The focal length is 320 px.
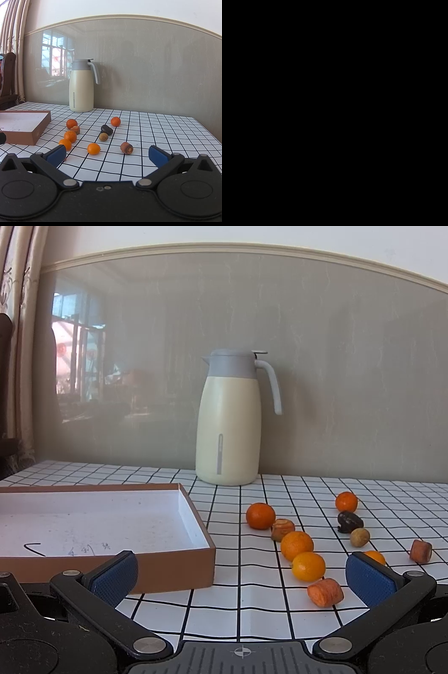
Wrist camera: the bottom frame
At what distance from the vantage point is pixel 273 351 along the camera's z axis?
2.363ft

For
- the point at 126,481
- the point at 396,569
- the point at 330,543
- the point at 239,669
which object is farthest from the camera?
the point at 126,481

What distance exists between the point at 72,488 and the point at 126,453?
343mm

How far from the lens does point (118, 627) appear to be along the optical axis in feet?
0.209

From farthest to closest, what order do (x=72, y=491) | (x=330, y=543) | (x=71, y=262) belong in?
(x=71, y=262), (x=72, y=491), (x=330, y=543)

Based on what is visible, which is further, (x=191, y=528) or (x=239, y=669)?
(x=191, y=528)

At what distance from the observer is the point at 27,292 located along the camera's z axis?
667 millimetres

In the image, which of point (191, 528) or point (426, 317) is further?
point (426, 317)

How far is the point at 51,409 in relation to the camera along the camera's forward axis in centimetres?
77.7

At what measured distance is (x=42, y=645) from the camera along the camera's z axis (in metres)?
0.051

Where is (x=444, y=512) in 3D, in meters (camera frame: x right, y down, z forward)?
(0.438, 0.116, 0.514)

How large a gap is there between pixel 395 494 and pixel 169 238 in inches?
33.09

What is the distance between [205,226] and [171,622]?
0.859m

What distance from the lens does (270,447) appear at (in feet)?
2.488

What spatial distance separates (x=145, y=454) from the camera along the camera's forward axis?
78.1 centimetres

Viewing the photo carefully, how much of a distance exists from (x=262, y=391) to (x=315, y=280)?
318 mm

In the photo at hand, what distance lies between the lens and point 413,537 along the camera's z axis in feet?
1.371

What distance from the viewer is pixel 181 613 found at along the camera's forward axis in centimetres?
26.1

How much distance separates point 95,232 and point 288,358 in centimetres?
66.6

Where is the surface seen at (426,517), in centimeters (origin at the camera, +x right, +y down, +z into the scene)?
(37.4, 11.8, 49.4)

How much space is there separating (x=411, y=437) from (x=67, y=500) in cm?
79.3

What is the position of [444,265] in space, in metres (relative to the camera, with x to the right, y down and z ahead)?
(0.627, -0.564, 0.648)

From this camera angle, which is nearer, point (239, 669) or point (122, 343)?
point (239, 669)
